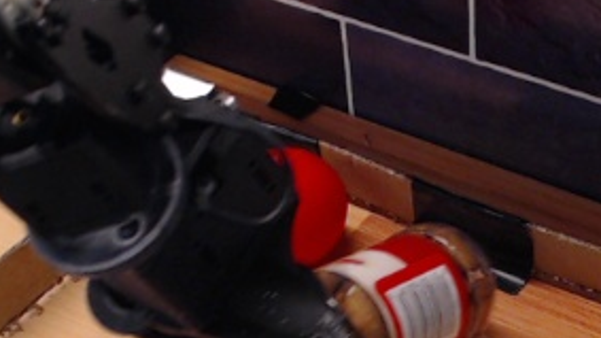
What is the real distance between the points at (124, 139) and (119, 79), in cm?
1.8
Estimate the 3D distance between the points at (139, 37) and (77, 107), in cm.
2.7
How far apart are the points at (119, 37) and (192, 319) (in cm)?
7.8
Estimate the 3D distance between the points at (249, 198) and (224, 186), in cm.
1.2
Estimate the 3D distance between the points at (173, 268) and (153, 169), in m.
0.025
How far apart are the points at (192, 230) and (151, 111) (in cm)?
3.7
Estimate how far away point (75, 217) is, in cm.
28.5
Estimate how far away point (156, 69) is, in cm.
28.6
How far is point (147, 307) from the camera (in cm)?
33.6
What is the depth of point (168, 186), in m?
0.292
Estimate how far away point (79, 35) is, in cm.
25.2
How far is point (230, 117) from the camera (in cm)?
30.3
